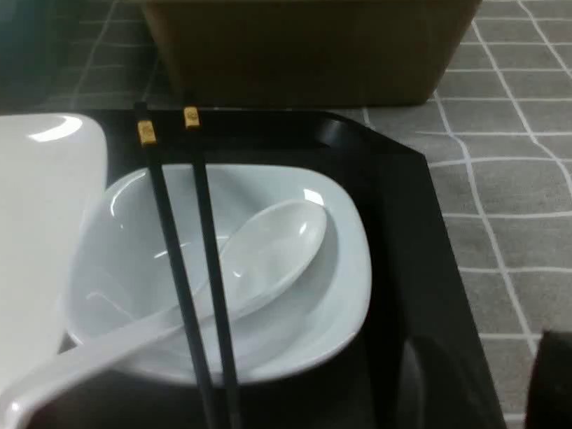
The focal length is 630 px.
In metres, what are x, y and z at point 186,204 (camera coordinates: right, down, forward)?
(-0.048, -0.005, 0.303)

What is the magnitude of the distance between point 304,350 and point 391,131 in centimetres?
20.3

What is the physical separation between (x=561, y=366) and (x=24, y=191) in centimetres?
29.7

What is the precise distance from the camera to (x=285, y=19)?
1.164 ft

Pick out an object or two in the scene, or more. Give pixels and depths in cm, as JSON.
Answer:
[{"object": "dish", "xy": [331, 288], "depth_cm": 27.6}]

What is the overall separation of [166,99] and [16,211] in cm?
13.7

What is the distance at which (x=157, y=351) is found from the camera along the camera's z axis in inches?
9.32

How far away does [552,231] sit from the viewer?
341 millimetres

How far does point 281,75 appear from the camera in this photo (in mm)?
397

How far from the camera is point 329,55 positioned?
0.383 metres

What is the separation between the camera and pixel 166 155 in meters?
0.376

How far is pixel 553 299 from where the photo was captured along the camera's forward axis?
308 millimetres

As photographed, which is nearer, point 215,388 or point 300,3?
point 215,388

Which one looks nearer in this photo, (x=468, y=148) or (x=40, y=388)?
(x=40, y=388)

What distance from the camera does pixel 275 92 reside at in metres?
0.409

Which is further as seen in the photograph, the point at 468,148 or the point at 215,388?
the point at 468,148

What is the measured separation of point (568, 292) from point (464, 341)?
9.0cm

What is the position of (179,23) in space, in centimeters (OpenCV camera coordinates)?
(-6.0, -10.8, 35.6)
